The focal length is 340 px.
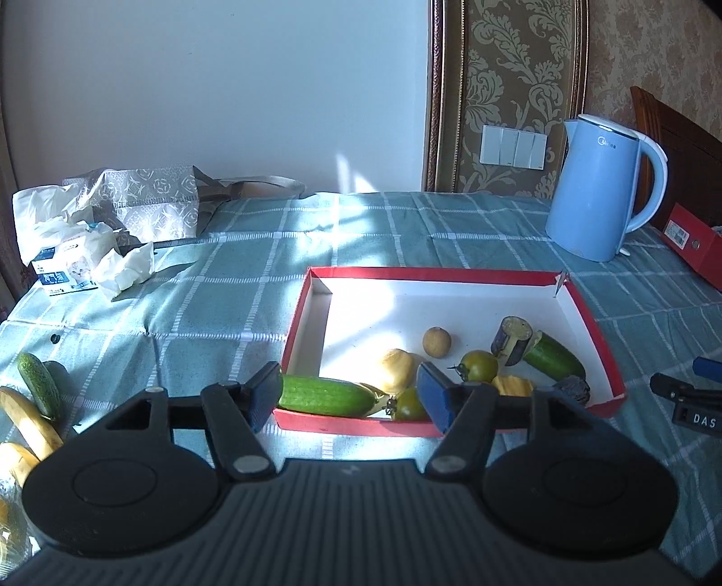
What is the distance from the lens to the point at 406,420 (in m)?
0.23

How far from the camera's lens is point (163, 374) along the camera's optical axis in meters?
0.29

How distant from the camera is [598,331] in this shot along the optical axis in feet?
0.92

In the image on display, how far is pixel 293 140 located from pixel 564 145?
66.2cm

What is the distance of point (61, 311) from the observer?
1.166 feet

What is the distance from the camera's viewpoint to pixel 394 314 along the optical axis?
359 mm

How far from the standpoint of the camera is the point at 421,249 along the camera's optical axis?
0.47 metres

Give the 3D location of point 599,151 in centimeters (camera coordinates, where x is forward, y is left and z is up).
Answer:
(38.6, -38.8, 21.0)

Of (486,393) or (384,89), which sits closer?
(486,393)

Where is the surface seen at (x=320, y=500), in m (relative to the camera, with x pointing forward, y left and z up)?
(0.049, 0.005, -0.037)

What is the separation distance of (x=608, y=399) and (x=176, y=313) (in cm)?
47.8

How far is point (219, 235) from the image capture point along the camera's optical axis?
19.81 inches

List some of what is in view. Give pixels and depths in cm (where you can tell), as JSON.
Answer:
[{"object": "small cucumber", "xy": [39, 390]}, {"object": "red-rimmed white tray", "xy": [456, 274], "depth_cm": 37.2}, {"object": "blue kettle", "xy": [598, 189], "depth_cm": 41.4}, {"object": "long cucumber", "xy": [324, 396], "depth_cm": 24.2}, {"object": "paper bag", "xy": [149, 203], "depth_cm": 47.1}]

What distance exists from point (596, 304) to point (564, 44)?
2.017ft

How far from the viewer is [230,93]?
637mm

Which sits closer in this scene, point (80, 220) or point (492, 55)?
point (80, 220)

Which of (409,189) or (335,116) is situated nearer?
(335,116)

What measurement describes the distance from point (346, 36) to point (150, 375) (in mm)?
704
